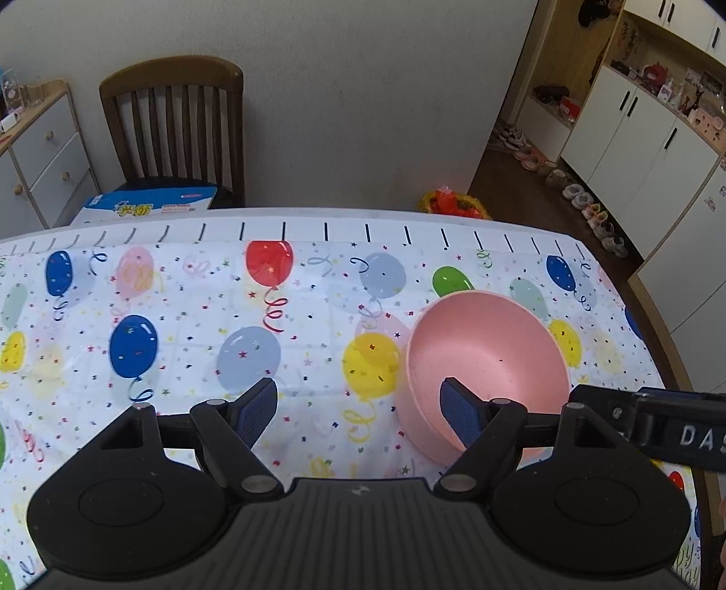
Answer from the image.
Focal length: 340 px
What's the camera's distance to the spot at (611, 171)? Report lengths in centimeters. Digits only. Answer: 149.3
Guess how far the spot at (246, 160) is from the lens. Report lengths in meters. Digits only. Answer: 0.882
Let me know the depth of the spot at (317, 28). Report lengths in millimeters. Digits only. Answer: 610
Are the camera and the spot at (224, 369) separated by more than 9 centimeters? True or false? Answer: True.
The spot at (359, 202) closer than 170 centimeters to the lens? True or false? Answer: True.
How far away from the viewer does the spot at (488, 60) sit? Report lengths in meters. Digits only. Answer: 0.715
